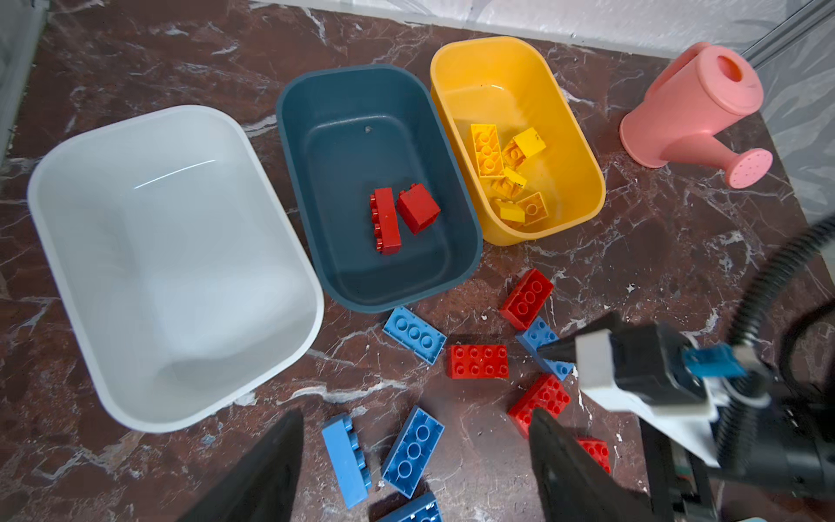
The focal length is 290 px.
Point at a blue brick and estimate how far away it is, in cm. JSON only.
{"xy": [415, 443], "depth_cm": 27.6}
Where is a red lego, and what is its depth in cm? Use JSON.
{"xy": [526, 299], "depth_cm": 34.3}
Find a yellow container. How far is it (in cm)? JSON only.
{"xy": [494, 84], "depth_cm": 42.4}
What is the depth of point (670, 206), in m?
0.45
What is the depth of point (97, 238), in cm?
26.4
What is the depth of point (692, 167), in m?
0.48
